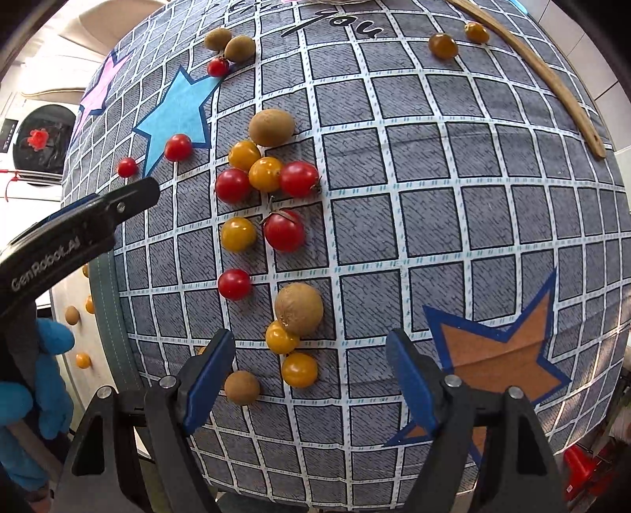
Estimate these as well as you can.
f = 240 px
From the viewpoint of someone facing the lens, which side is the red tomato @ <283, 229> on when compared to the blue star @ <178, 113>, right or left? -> Left.
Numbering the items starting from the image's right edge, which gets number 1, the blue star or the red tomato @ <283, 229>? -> The red tomato.
